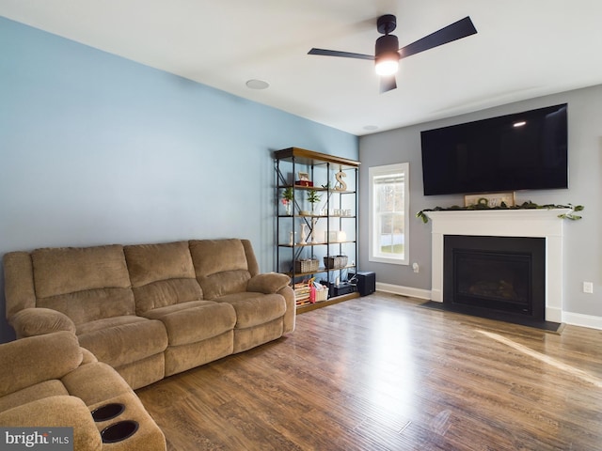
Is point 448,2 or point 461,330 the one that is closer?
point 448,2

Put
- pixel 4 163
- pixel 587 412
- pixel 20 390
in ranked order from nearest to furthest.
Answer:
pixel 20 390, pixel 587 412, pixel 4 163

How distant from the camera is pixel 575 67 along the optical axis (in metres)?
3.28

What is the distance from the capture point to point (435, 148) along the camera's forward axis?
4914 millimetres

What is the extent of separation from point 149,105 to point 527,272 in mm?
4905

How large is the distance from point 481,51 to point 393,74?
0.98 m

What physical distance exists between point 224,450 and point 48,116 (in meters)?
2.93

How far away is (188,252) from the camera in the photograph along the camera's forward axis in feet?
11.2

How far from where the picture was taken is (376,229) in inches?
232

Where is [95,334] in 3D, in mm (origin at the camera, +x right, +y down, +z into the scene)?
(-1392, 742, 2188)

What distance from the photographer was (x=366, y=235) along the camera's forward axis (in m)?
5.96

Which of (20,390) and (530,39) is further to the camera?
(530,39)

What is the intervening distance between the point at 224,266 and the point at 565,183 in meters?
4.14

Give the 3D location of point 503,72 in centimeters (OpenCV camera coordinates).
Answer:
(213, -161, 339)

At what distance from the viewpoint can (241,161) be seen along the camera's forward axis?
4.18 m

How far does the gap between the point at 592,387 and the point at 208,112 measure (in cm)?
440

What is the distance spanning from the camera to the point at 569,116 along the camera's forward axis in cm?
389

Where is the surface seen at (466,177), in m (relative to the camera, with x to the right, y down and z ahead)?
(2.35, -0.69, 4.61)

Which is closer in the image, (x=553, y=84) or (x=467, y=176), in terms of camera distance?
(x=553, y=84)

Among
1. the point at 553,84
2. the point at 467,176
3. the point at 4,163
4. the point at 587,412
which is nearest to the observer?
the point at 587,412

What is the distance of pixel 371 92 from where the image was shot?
13.0ft

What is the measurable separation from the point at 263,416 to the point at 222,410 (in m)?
0.29

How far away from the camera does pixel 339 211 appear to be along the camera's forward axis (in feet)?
17.4
